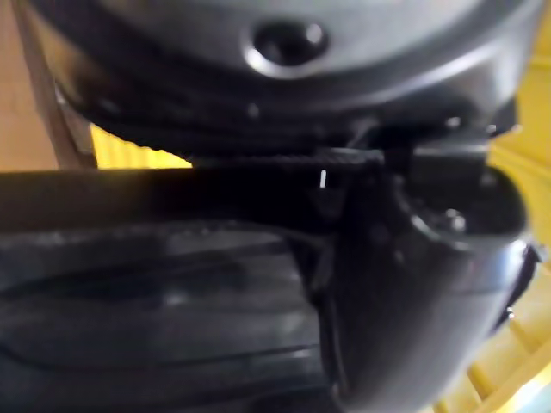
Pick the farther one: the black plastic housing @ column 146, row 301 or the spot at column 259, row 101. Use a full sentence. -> Ranking the black plastic housing @ column 146, row 301 and the spot at column 259, row 101 by depth, the farther comes out as the black plastic housing @ column 146, row 301.
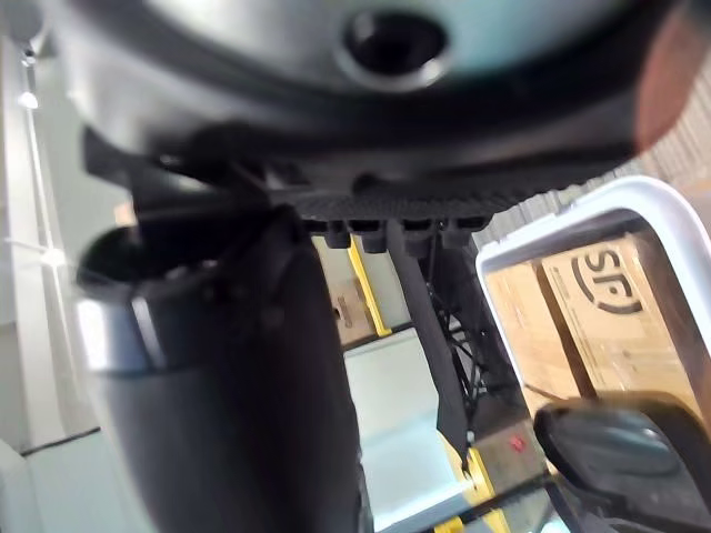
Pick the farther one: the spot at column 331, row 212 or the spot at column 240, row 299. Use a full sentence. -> Ranking the spot at column 331, row 212 and the spot at column 240, row 299 by depth, the farther comes out as the spot at column 331, row 212.
